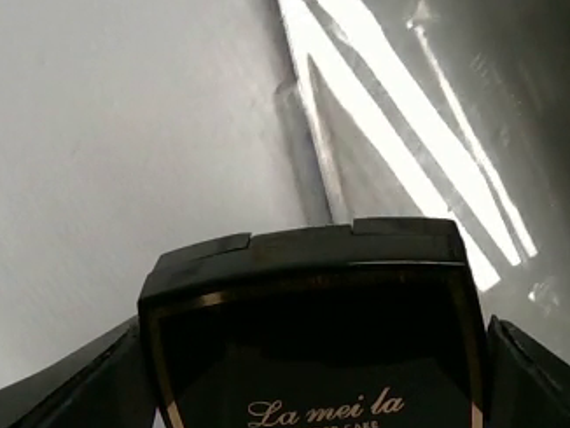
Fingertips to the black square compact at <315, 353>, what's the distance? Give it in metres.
0.016

